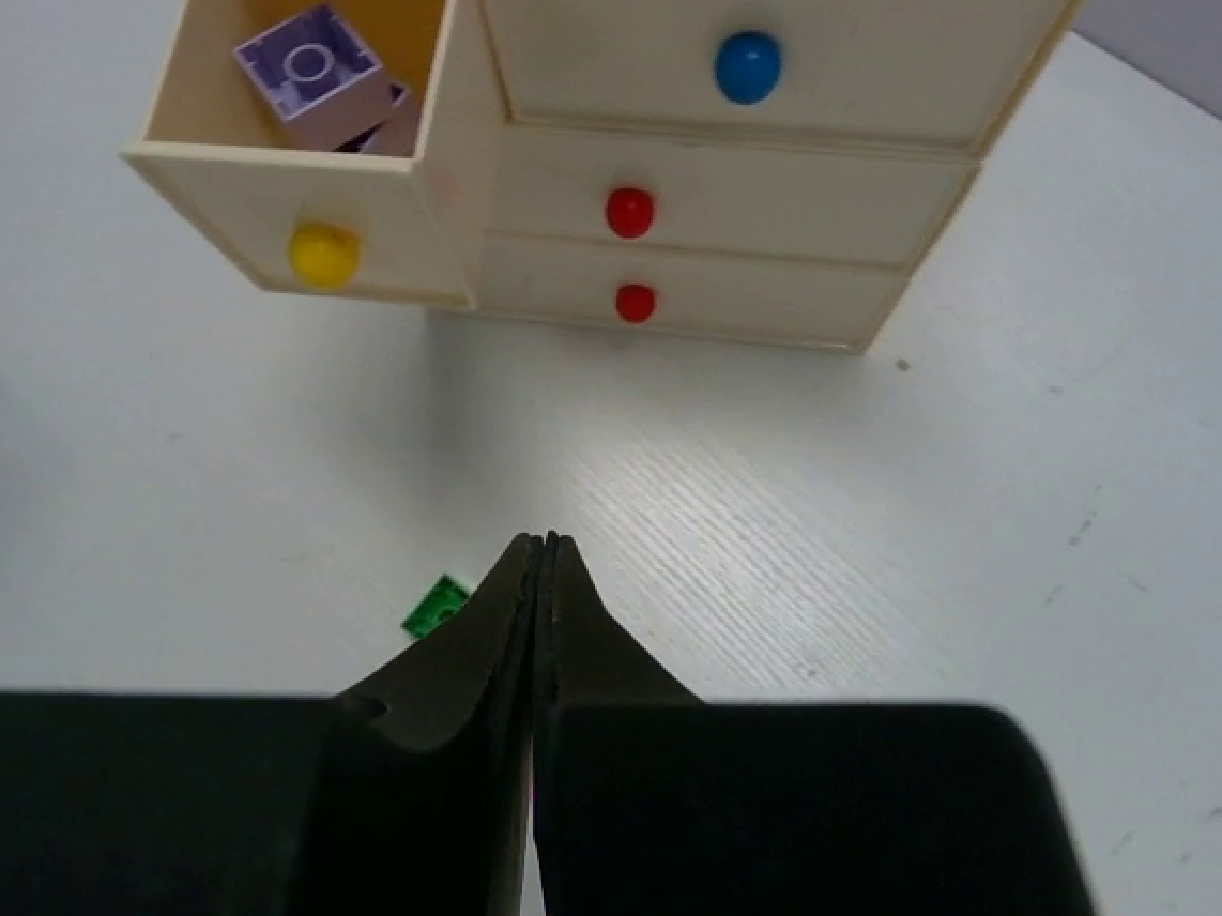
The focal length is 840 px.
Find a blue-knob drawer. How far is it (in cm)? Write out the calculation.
Position in the image: (750, 65)
Endpoints: (497, 46), (1051, 46)
Apparent span = 1051 - 497 = 554 px
Real span ≈ 15.3 cm
Depth = focal length × real span / apparent span = 840 × 15.3 / 554 = 23.2 cm
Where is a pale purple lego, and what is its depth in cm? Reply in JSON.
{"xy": [311, 65], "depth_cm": 24.3}
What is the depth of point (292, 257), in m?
0.229
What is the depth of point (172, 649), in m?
0.410
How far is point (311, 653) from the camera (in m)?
0.403
